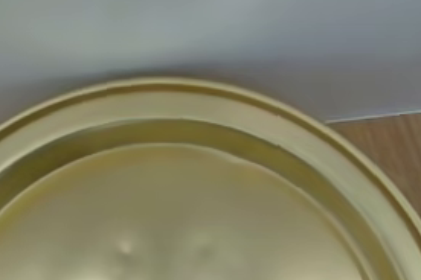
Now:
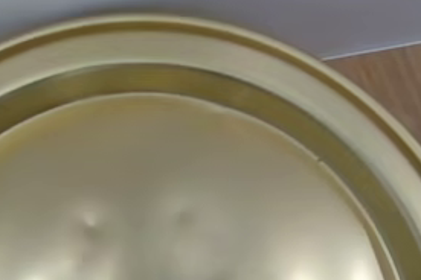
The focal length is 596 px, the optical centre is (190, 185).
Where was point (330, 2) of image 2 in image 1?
[340, 74]
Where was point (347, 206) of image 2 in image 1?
[344, 250]
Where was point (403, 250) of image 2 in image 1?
out of view
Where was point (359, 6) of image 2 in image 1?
[366, 79]
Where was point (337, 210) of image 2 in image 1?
[336, 254]
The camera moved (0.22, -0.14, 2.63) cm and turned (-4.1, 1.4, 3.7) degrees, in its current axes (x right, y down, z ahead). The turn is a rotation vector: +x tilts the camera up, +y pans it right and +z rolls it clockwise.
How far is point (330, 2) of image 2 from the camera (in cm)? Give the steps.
Same point in image 1: (340, 74)
Lens distortion: small
With the camera's turn undone = (340, 74) rotated by (4.1, -1.4, -3.7) degrees = (318, 21)
Shift in y = 21 - 2 = 19 px
Pixels from centre = 21 - 185 = -164 px
Depth = (focal length · move down - pixels from centre · move ahead) / shift = (596 · (-0.14) - (-164) · 2.63) / 19 = (-83.44 - (-431.32)) / 19 = 347.88 / 19 = 18.3 cm
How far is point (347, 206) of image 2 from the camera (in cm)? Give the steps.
Same point in image 1: (344, 250)
Lens distortion: small
With the camera's turn undone = (344, 250) rotated by (4.1, -1.4, -3.7) degrees = (330, 197)
Shift in x = 330 - 347 = -17 px
Pixels from centre = 330 - 190 = 140 px
Depth = (focal length · move right - pixels from centre · move ahead) / shift = (596 · 0.22 - 140 · 2.63) / (-17) = (131.12 - 368.2) / (-17) = -237.08 / (-17) = 13.9 cm
